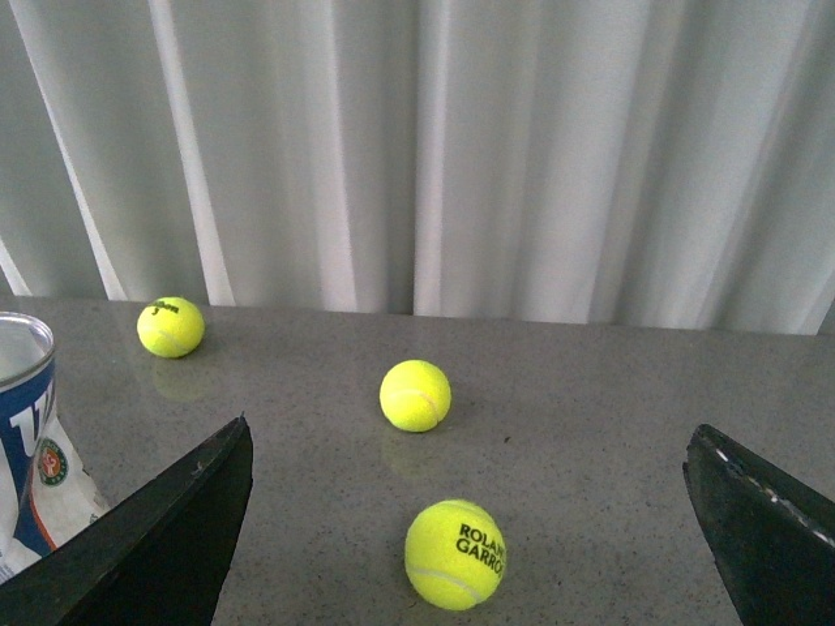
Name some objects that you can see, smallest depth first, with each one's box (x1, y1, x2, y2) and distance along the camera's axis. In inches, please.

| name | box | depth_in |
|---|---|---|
| yellow tennis ball | [404, 499, 508, 610] | 12.6 |
| yellow tennis ball | [380, 360, 451, 432] | 18.3 |
| yellow tennis ball | [137, 297, 205, 359] | 22.1 |

